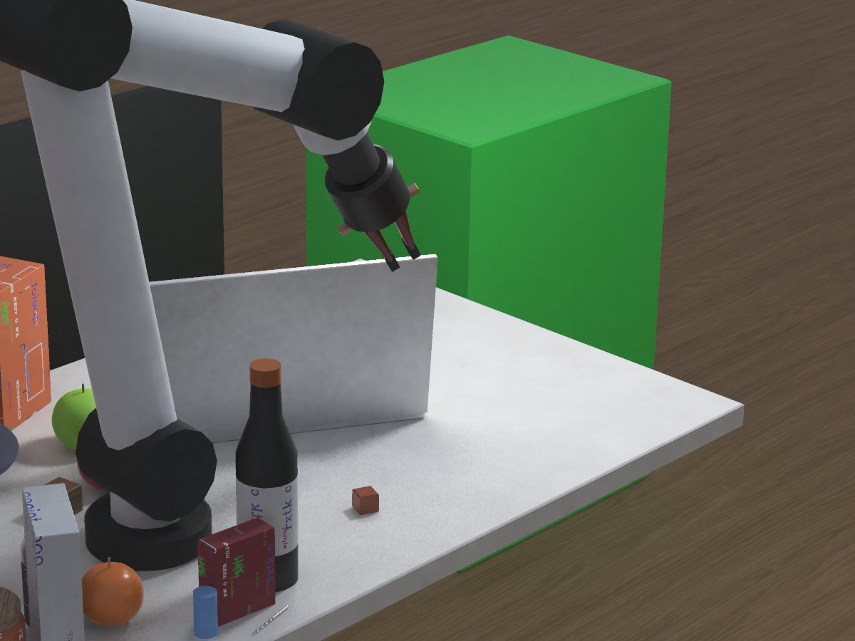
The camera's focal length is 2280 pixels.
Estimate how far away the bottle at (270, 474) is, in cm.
220.5
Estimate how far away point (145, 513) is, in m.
2.244
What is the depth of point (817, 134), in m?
5.539
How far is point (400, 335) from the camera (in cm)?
252.5
